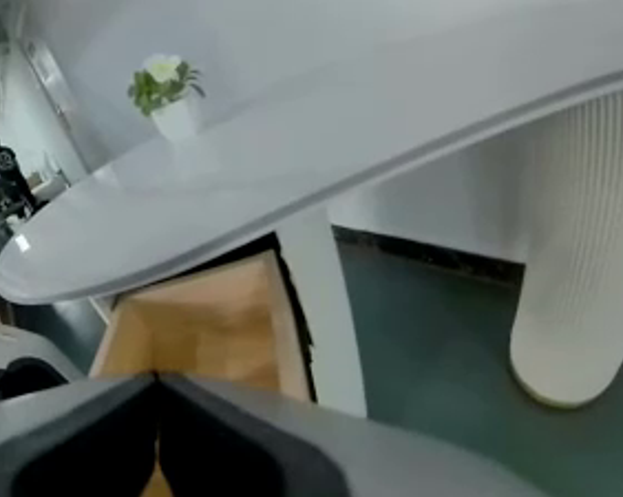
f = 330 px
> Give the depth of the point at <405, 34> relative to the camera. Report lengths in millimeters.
817
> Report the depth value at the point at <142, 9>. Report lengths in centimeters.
118.6
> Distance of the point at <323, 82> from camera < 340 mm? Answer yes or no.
No.
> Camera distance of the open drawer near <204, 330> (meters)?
0.449
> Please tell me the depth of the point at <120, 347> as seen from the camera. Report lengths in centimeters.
35.5
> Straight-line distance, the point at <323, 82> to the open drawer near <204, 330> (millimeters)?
453
